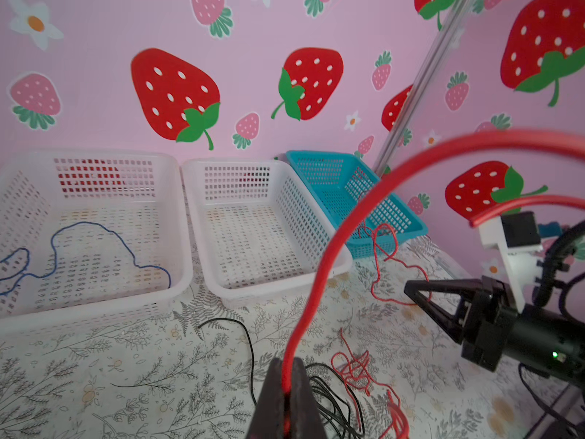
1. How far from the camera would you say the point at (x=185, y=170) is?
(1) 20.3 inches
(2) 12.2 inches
1
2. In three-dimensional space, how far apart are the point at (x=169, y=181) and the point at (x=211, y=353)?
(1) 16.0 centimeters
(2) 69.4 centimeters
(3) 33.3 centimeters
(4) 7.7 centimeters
3
